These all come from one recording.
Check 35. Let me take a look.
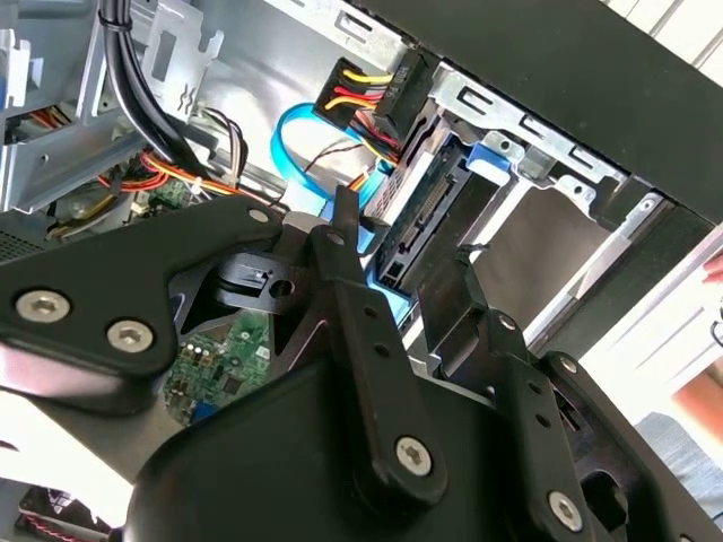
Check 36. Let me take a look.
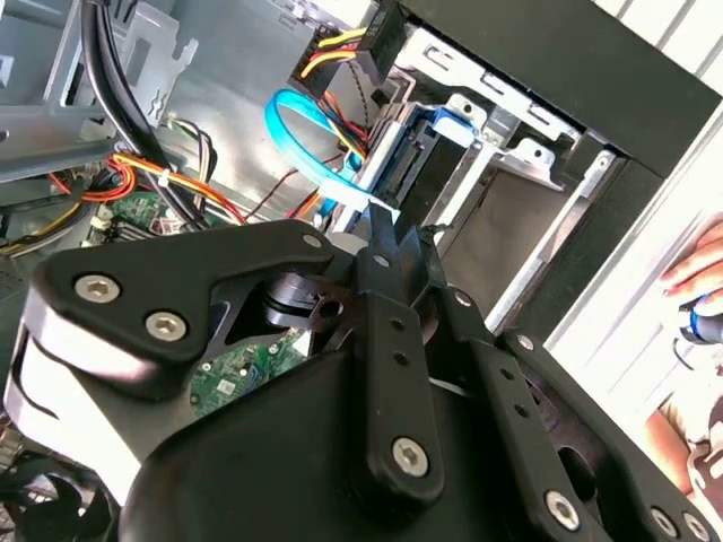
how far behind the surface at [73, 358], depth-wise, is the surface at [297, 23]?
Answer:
approximately 23.8 centimeters
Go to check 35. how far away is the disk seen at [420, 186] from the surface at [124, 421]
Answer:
approximately 15.4 centimeters
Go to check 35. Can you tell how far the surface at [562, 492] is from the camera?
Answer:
approximately 7.2 centimeters
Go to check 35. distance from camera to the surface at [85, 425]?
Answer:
approximately 6.3 centimeters
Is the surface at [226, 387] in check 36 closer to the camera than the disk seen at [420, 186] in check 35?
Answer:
no
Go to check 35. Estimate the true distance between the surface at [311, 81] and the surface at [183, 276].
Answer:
approximately 25.9 centimeters
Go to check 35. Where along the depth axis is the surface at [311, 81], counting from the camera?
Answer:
approximately 30.8 centimeters
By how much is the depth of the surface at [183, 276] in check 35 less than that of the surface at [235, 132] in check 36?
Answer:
24.5 centimeters
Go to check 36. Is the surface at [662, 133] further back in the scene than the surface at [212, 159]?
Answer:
no
